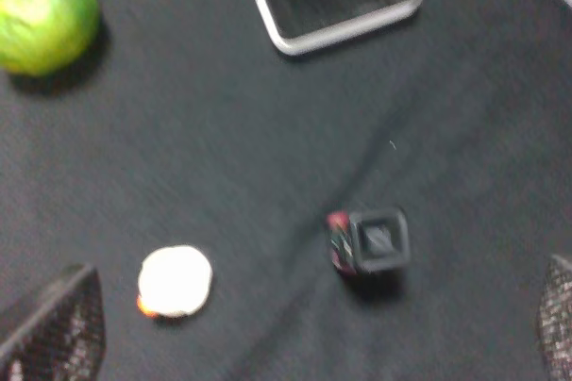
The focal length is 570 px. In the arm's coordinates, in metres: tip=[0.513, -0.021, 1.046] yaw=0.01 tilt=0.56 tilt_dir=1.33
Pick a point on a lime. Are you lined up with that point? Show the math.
Lime: pixel (49, 6)
Where the gripper would land: (241, 261)
Offset right in the picture ≈ -0.131 m
Offset up in the picture ≈ 0.173 m
Picture right, in the arm's axes = (cos(yaw), sin(yaw)) = (cos(0.01), sin(0.01)) = (1.000, 0.010)
Picture up, in the arm's axes = (-sin(yaw), cos(yaw)) = (-0.010, 1.000)
Move = offset right × picture right + offset up × picture up = -0.131 × (1.000, 0.010) + 0.173 × (-0.010, 1.000) = (-0.133, 0.172) m
Goal = tip + move = (0.513, -0.021) + (-0.133, 0.172) = (0.380, 0.151) m
Distance to move = √((-0.133)² + 0.172²) = 0.217 m
Lined up (within 0.02 m)? 0.217 ≥ 0.02, so no
